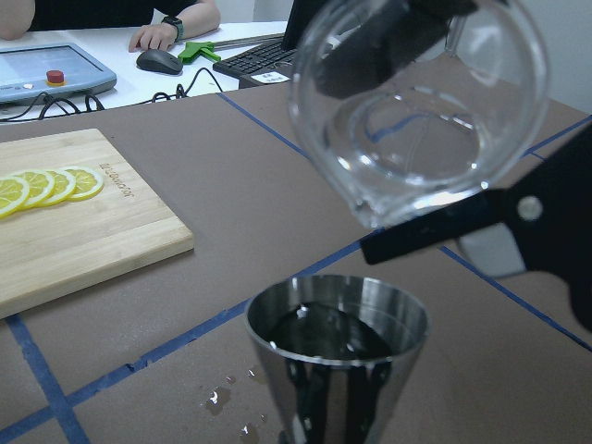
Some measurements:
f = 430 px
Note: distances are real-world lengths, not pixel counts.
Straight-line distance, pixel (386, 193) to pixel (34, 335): 32.6 cm.
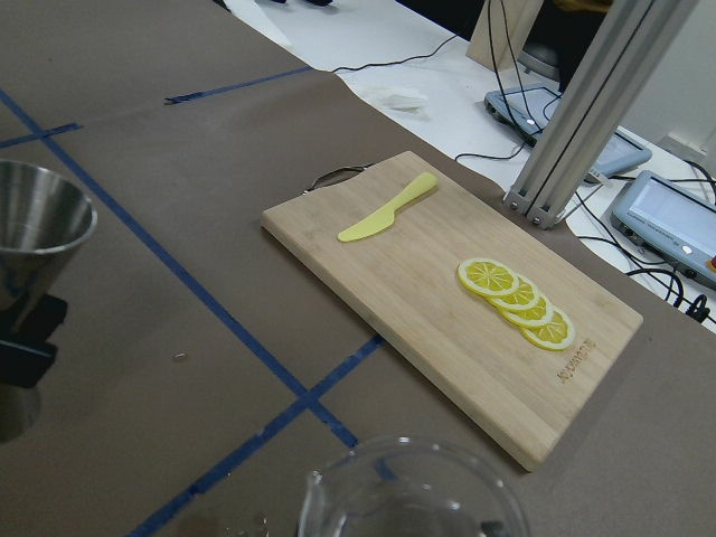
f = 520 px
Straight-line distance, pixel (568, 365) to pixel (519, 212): 22.6 cm.
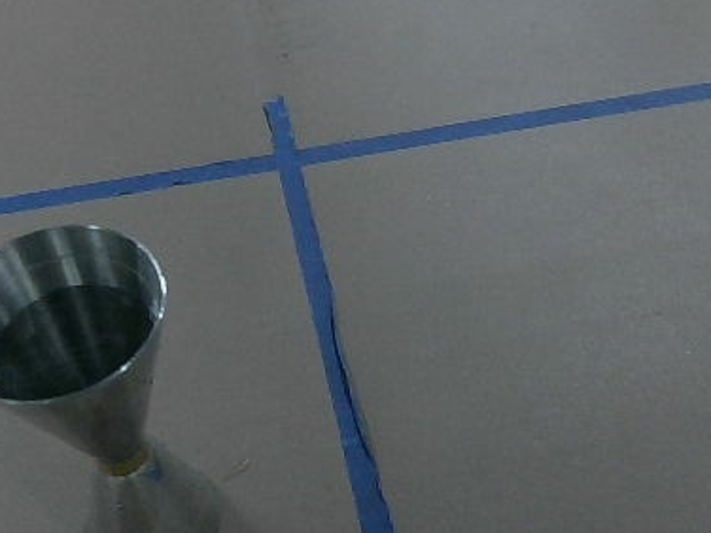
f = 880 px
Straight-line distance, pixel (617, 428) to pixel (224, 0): 29.3 cm.
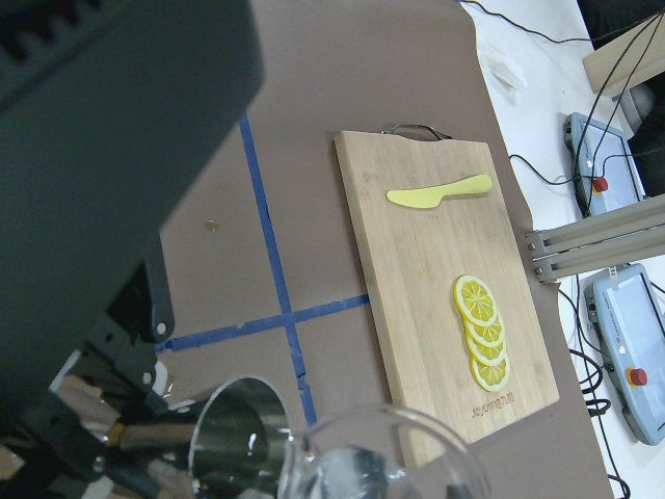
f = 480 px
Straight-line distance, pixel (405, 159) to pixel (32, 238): 49.3 cm.
